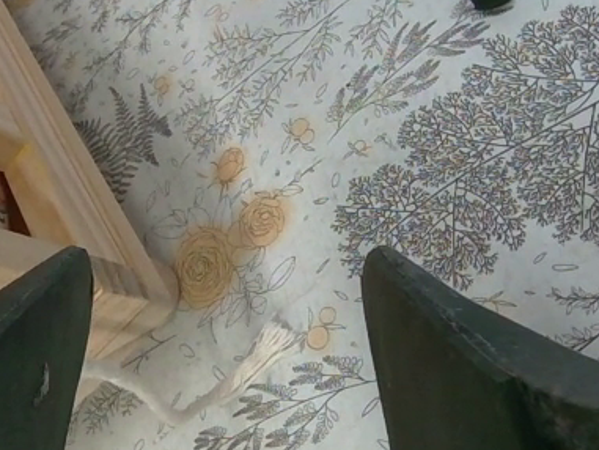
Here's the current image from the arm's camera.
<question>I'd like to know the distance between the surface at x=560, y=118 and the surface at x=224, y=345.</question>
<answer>Approximately 19 centimeters.</answer>
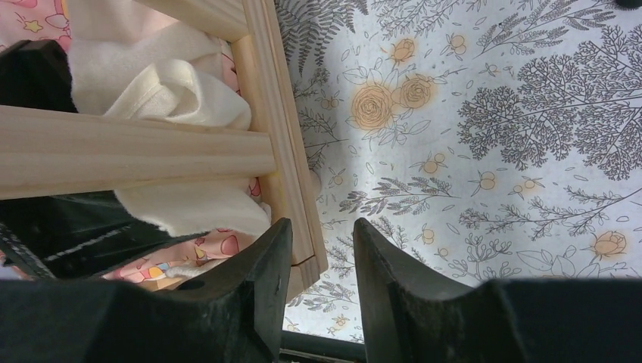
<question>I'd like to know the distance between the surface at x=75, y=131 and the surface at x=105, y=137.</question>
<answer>Approximately 1 centimeter.</answer>
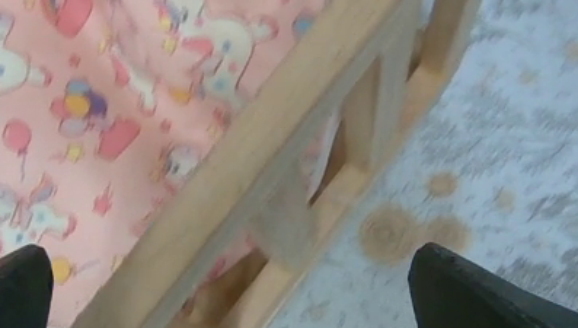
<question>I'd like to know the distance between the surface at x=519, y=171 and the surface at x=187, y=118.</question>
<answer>Approximately 26 centimeters.</answer>
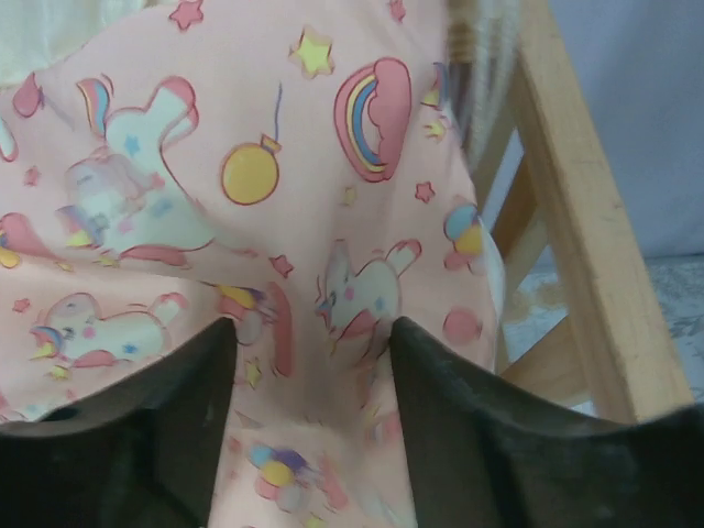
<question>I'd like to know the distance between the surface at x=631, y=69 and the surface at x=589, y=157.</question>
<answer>Approximately 13 centimeters.</answer>
